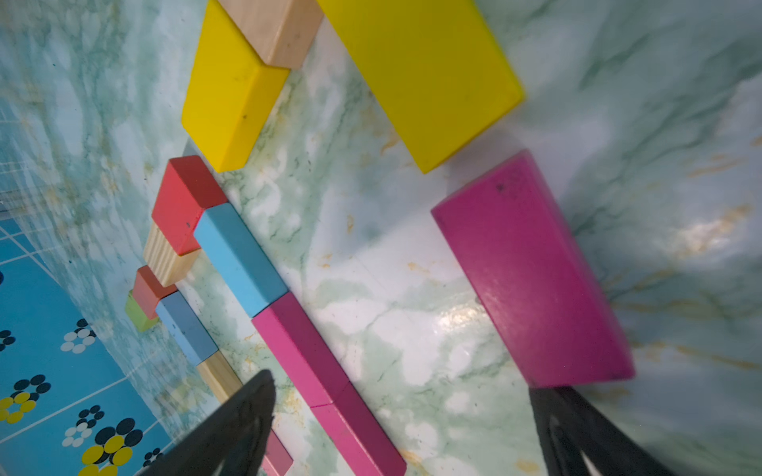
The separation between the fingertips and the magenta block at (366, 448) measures 8 centimeters.
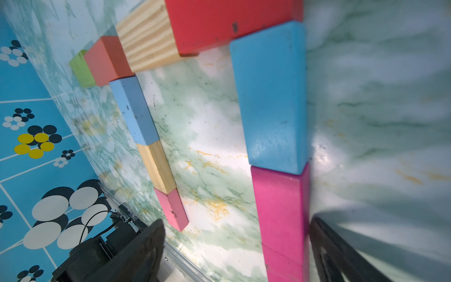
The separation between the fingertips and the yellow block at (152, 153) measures 11 centimeters.
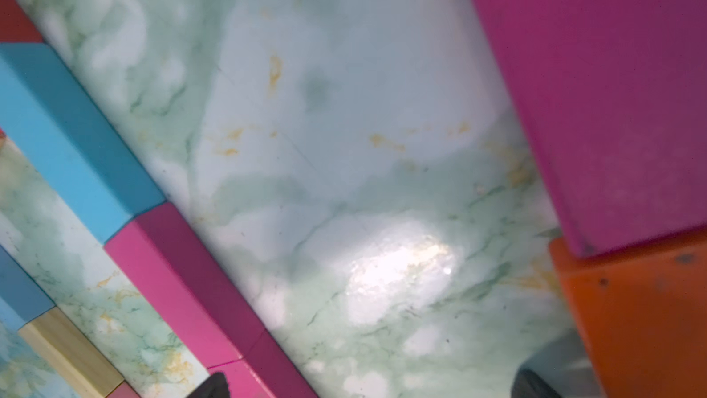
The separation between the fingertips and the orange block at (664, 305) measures 8 centimeters.
